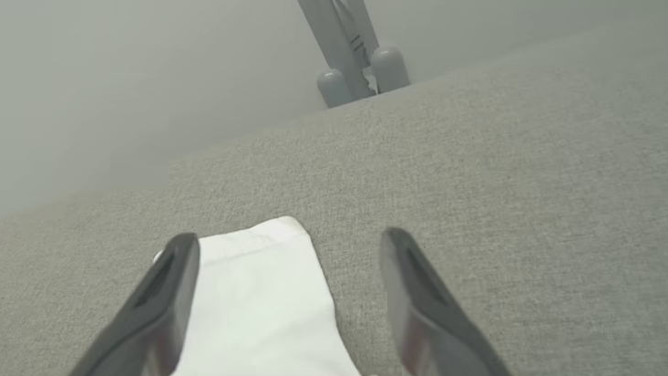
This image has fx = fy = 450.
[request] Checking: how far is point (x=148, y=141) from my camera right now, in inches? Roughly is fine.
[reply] Depth: 27 in.
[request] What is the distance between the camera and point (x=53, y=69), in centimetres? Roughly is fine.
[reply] 61 cm from the camera.
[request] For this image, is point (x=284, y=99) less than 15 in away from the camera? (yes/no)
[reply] No.
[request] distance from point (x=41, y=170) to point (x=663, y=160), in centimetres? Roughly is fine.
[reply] About 86 cm, straight-line.
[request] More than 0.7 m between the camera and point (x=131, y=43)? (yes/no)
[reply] No.
